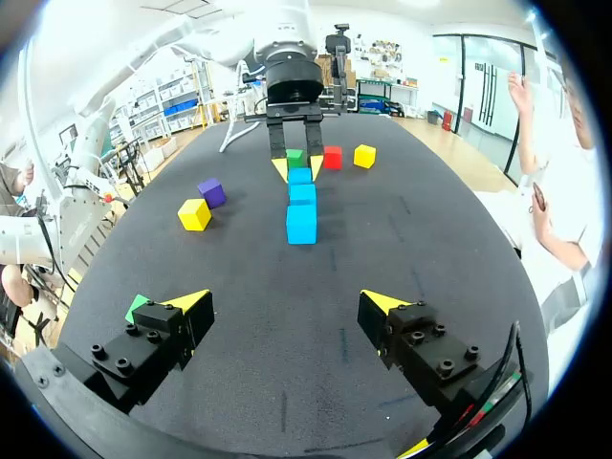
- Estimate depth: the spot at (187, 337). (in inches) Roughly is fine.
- around 3 in
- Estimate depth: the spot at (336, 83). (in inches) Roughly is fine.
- around 82 in
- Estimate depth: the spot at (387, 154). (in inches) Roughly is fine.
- around 15 in
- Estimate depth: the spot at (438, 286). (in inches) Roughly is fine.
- around 6 in
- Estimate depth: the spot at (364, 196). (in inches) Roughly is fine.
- around 11 in
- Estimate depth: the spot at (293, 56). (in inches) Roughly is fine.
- around 8 in
